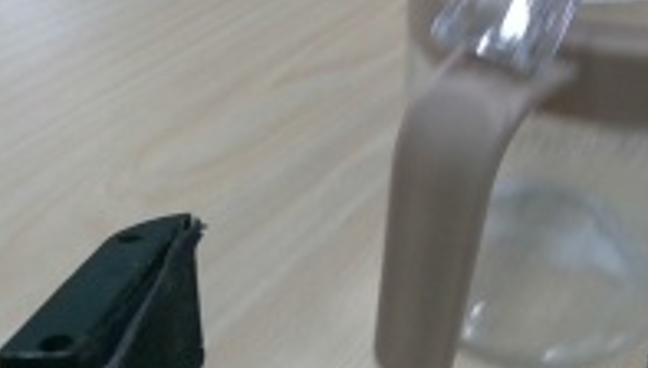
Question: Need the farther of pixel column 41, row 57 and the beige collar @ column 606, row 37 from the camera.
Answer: pixel column 41, row 57

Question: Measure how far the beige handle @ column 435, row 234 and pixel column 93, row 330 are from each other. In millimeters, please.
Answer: roughly 64 mm

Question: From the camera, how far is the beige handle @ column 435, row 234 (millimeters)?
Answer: roughly 118 mm

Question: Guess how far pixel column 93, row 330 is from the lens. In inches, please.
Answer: roughly 2.7 in

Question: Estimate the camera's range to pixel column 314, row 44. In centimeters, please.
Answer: roughly 32.1 cm

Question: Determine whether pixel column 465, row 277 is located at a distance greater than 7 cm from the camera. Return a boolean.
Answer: true

